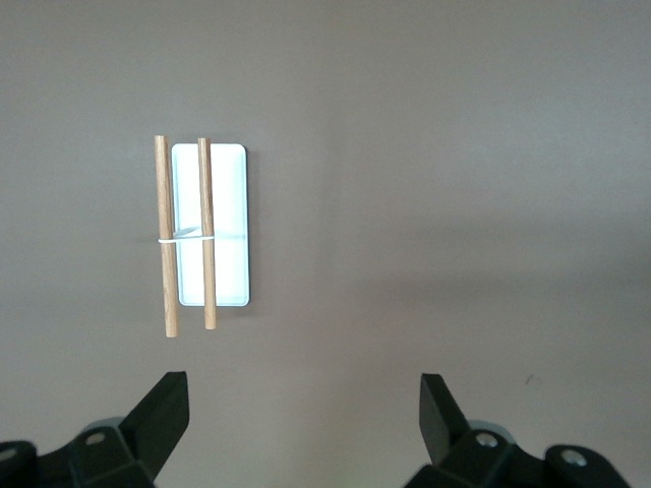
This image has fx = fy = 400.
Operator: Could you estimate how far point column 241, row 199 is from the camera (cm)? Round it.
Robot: Looks like 58cm.
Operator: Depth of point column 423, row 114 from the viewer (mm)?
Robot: Somewhere near 569mm.
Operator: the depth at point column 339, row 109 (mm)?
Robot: 567mm.
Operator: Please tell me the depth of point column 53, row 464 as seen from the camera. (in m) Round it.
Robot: Looks like 0.10m.
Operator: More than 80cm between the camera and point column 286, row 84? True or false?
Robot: False.
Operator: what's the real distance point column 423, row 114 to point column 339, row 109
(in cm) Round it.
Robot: It comes to 12cm.
